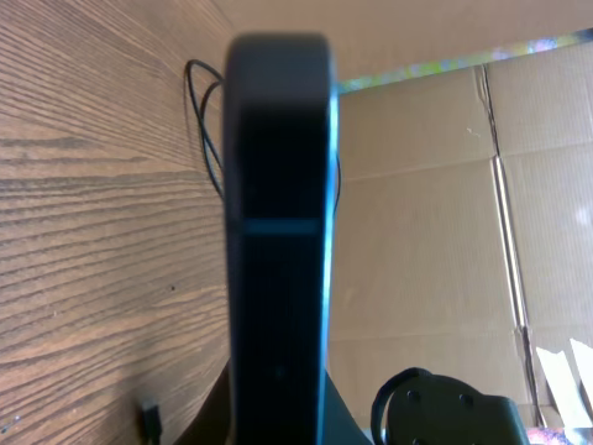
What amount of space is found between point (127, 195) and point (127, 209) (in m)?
0.011

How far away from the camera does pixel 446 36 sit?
2.541ft

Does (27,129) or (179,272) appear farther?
(179,272)

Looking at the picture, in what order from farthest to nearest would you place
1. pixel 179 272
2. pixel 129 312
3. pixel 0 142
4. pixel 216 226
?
pixel 216 226, pixel 179 272, pixel 129 312, pixel 0 142

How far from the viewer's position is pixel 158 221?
13.08 inches

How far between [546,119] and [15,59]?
37.96 inches

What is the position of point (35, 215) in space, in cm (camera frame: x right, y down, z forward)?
(-14.2, -0.4, 21.2)

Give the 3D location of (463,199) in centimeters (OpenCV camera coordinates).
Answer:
(37.5, -5.1, 91.5)

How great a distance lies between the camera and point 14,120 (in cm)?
20.8

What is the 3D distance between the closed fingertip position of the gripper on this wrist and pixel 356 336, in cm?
93.6

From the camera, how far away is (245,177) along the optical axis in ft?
0.160

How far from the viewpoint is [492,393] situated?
0.908 metres

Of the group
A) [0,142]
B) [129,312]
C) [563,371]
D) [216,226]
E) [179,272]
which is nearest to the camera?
[0,142]

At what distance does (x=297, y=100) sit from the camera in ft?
0.153

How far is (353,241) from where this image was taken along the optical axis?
3.213 feet

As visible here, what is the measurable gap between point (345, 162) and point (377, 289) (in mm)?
315

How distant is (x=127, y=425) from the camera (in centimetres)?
25.7

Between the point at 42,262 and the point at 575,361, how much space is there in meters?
1.018

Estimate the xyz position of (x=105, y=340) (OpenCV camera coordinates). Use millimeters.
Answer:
(-122, 75, 250)

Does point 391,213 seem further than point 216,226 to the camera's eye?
Yes

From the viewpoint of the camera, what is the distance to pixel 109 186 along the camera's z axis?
277 mm

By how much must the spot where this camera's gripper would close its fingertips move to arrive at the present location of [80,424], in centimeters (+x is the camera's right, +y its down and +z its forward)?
(-11.8, 8.1, 12.6)

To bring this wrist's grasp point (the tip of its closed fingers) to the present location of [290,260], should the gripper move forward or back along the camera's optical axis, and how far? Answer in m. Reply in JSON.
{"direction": "back", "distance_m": 0.042}

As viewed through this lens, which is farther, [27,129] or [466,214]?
[466,214]

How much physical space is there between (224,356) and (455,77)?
811 mm

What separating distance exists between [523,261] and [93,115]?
899 mm

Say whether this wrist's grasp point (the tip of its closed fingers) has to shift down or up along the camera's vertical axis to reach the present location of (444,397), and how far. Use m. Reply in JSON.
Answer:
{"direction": "down", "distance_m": 0.061}
